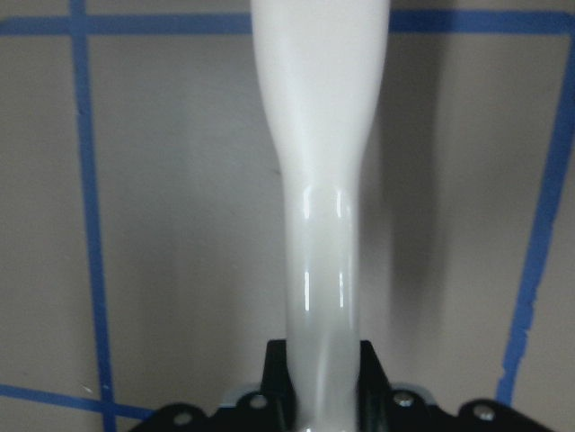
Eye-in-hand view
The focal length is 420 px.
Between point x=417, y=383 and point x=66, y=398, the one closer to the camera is point x=417, y=383.
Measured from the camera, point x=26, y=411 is 0.30 meters away.
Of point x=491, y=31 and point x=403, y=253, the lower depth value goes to point x=491, y=31.
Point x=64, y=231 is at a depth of 0.25 meters.
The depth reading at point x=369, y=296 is 0.23 meters.
